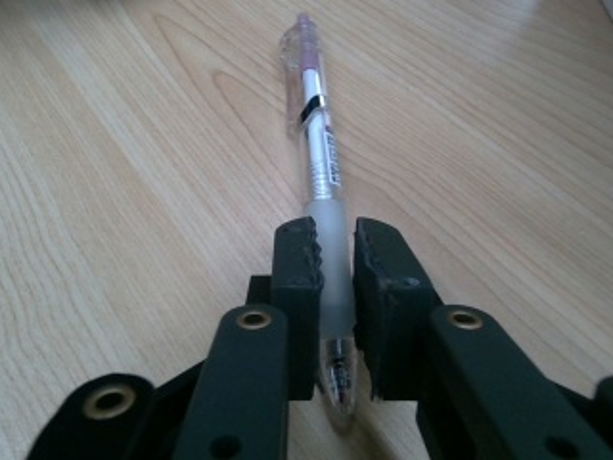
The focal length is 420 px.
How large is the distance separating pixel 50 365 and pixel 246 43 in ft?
0.443

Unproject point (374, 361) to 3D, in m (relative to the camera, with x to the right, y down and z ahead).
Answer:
(0.012, 0.024, 0.076)

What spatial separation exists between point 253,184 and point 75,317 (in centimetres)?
6.2

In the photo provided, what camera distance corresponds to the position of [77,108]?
14.9 centimetres

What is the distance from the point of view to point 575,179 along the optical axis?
133mm

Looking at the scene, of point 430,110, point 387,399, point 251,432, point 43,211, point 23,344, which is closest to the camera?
point 251,432

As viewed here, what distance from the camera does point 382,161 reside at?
13.6 centimetres

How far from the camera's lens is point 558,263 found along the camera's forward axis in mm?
117

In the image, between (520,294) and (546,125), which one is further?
(546,125)

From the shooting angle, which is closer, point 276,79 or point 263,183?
point 263,183

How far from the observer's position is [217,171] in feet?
0.438

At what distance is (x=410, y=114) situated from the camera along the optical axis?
0.148m

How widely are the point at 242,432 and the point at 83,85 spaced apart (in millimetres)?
154

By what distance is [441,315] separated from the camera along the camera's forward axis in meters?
0.070

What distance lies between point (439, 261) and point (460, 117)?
5.9cm

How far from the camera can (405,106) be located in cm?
15.0

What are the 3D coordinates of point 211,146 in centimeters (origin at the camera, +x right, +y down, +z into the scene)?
(-3.2, -2.8, 13.9)
